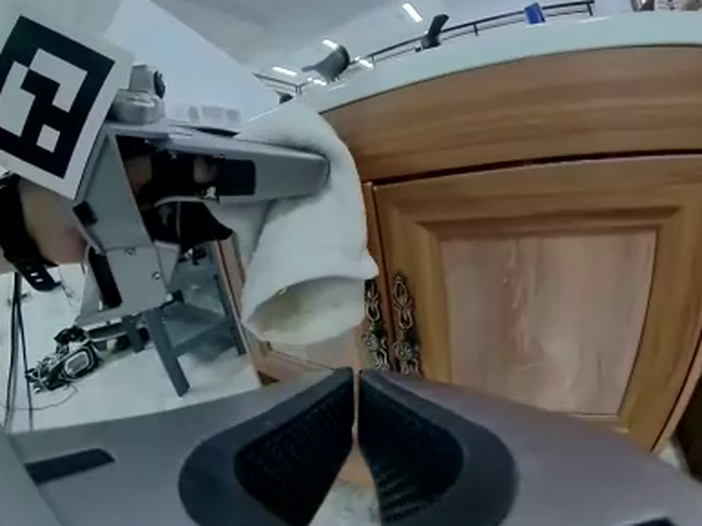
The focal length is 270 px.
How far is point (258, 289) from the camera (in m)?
0.150
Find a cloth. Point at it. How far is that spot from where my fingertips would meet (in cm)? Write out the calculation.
Where the fingertips would meet: at (339, 361), depth ≈ 10.7 cm
Cloth: at (307, 260), depth ≈ 15.6 cm
Forward = object depth - fingertip depth = 15.6 - 10.7 = 4.9 cm
Right of the fingertips ≈ -2.1 cm
Down from the fingertips ≈ -3.7 cm
Total distance = √(forward² + right² + down²) = √(4.9² + (-2.1)² + (-3.7)²) = 6.5 cm
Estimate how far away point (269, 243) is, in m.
0.161
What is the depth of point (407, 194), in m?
0.224
